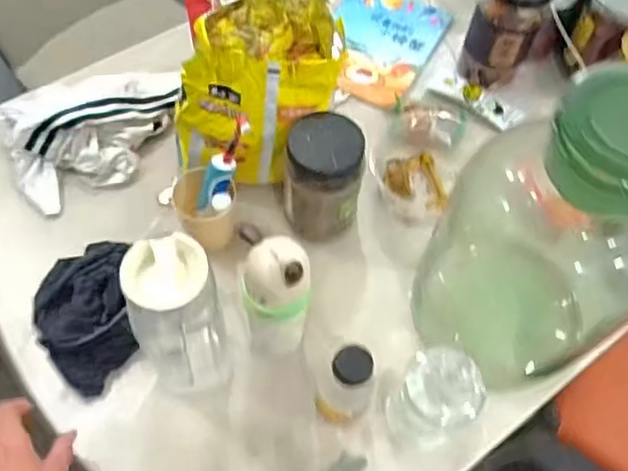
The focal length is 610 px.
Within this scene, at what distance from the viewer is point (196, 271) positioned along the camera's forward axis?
543 millimetres

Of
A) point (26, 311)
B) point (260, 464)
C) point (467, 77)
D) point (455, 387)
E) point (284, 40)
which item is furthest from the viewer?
point (467, 77)

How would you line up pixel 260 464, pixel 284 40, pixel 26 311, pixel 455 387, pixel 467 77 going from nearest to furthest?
pixel 455 387 < pixel 260 464 < pixel 26 311 < pixel 284 40 < pixel 467 77

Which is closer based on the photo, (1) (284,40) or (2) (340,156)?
(2) (340,156)

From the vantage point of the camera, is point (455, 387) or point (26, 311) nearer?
point (455, 387)

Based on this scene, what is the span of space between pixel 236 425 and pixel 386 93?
21.48 inches

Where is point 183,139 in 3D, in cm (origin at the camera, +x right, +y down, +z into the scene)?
(-16.7, -12.3, 78.3)

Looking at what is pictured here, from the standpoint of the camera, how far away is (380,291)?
0.787 meters

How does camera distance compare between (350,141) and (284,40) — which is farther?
(284,40)

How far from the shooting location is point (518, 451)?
1.431 metres

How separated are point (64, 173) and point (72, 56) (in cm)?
65.9

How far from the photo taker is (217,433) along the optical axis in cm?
69.1

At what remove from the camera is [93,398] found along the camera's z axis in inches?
27.65

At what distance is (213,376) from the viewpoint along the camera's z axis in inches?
27.77

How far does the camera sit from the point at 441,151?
0.889 meters

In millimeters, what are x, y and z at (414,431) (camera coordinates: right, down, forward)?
(116, 226, 703)

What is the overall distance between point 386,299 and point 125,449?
35.8cm

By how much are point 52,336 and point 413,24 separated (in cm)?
74.8

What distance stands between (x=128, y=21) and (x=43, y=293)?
0.829 m

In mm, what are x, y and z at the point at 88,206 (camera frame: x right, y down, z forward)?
(-311, -41, 839)

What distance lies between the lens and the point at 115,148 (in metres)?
0.839

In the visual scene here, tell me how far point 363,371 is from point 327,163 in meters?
0.237

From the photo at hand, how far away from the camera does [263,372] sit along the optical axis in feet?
2.380
